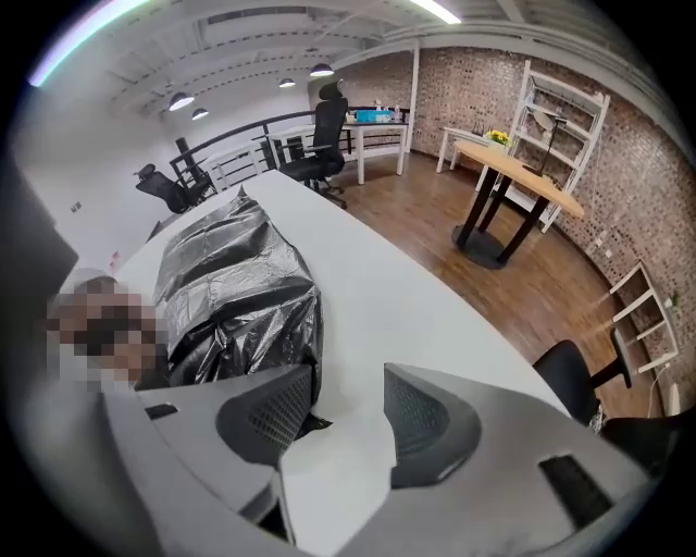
How far off is the point at (198,273) from whoever took this picture?
About 177 millimeters from the camera.
Which one is closer to the lens, the point at (392,141) or the point at (406,260), in this image?
The point at (406,260), it seems.
Can you tell how far the point at (483,229) is from the camera?
1268 millimeters.
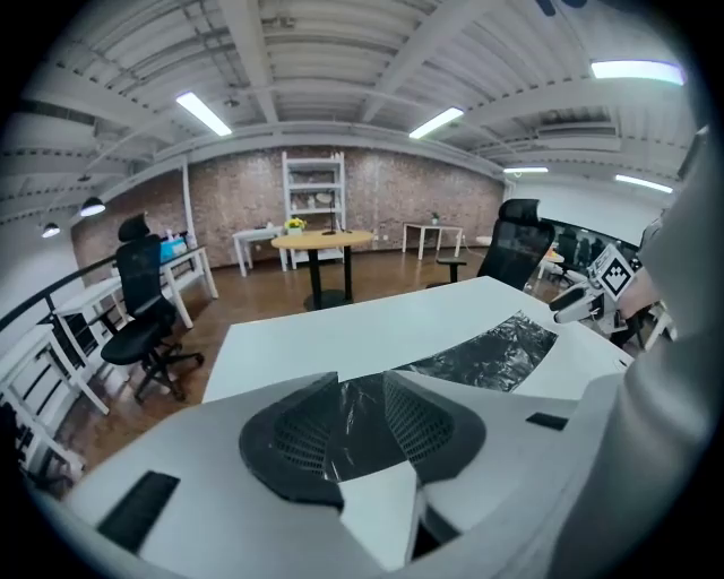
How far off is the point at (457,199) from whoever took this picture?
About 4093 millimeters from the camera.
Which one is closer to the lens, the point at (272,221) or the point at (453,221), in this image?
The point at (272,221), it seems.
Can you tell how far the point at (405,166) is from the camera?
3406 millimeters.
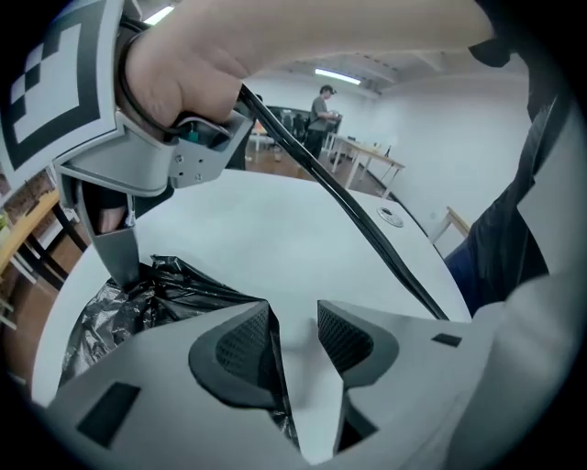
How far off is the point at (205,127) from whoever took this picture?
About 79 millimeters from the camera.
Which one is closer to the lens, the point at (357,184) or the point at (263,280), in this image?
The point at (263,280), it seems.
Can you tell how far the point at (295,191) is from the camera?
254 millimeters.
